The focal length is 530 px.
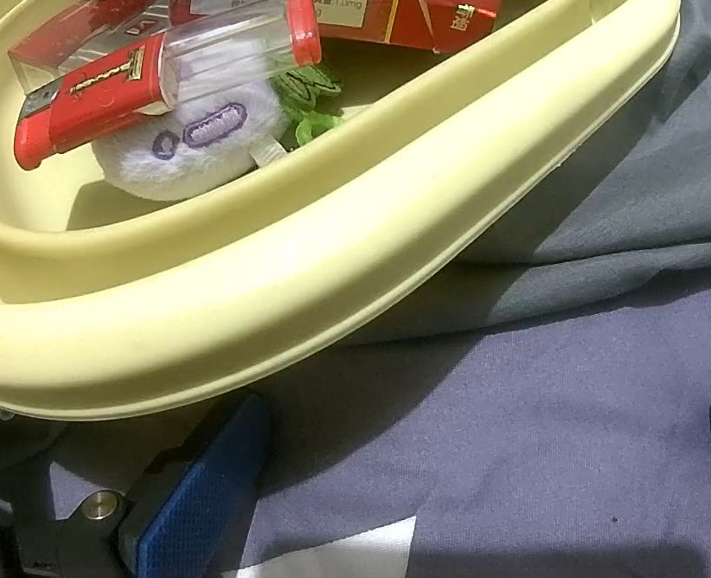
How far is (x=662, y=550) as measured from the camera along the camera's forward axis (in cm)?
8.9

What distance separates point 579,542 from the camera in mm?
93

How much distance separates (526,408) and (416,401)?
0.078ft

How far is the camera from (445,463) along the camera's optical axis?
0.108 metres

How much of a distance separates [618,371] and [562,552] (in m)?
0.044

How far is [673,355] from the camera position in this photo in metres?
0.112

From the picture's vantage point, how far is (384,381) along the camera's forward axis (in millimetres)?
120

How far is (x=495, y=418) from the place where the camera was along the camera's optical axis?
0.111 metres

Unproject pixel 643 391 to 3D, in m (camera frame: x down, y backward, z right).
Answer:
(0.024, -0.109, 0.063)

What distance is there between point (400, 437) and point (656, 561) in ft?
0.196

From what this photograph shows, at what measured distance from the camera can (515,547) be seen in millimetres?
96

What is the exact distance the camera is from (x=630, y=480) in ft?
0.322

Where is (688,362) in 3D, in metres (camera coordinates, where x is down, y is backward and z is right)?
(0.019, -0.110, 0.077)

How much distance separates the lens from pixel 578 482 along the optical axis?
0.100m

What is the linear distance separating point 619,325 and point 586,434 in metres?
0.029

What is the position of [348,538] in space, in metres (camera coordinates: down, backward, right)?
(0.050, -0.102, -0.004)
